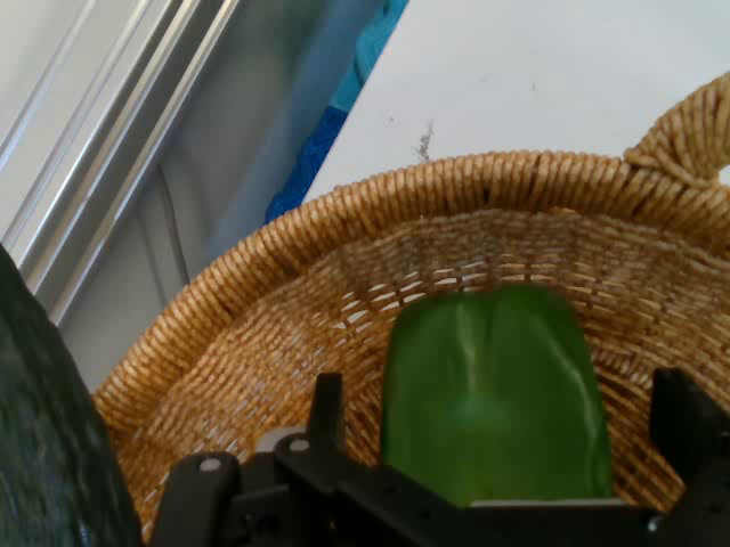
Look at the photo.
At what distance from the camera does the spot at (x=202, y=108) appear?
Around 527 mm.
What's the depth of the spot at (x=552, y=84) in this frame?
About 297 mm.
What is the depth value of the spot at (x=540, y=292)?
199 mm, roughly.
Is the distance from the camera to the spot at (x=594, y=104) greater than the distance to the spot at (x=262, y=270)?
Yes
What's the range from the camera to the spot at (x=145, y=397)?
The camera is 213 mm from the spot at (x=145, y=397).
